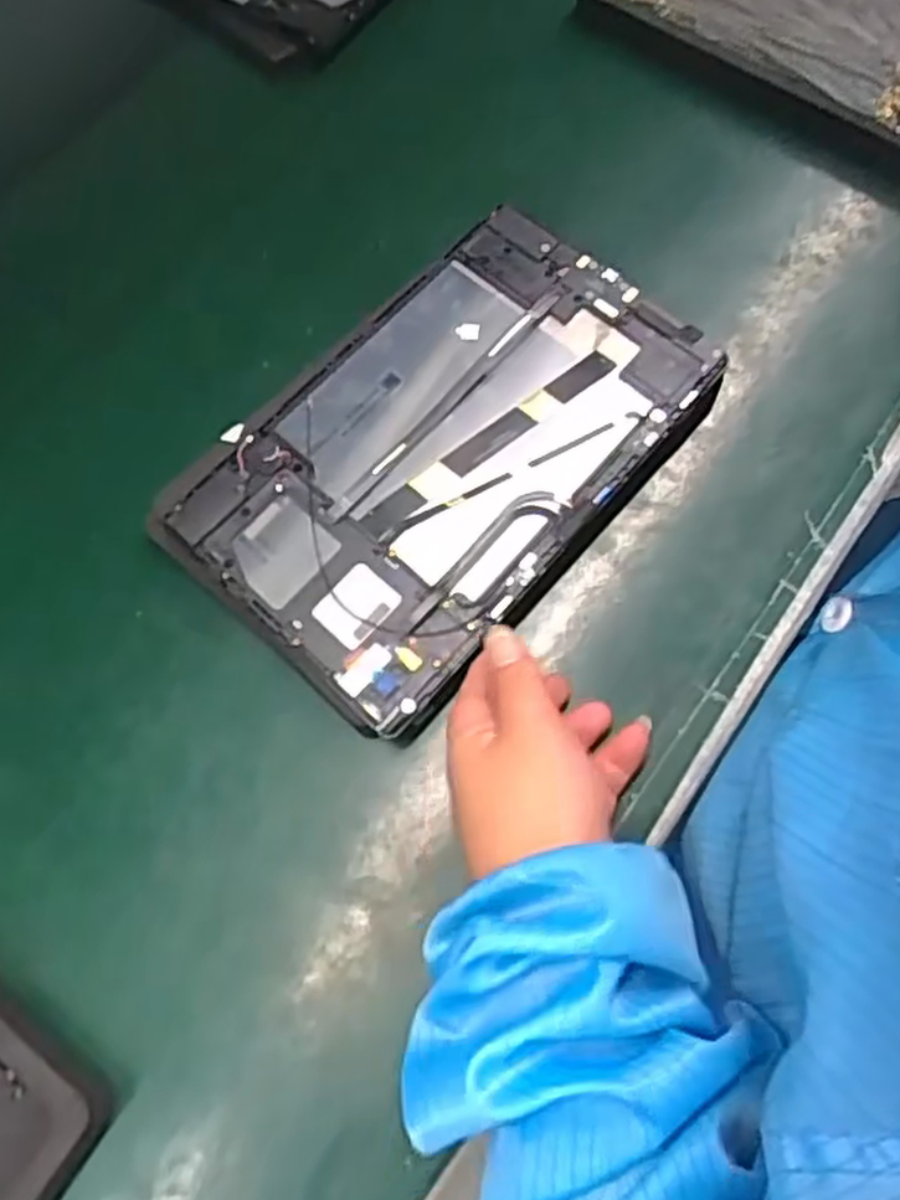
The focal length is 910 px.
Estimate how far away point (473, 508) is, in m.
0.425
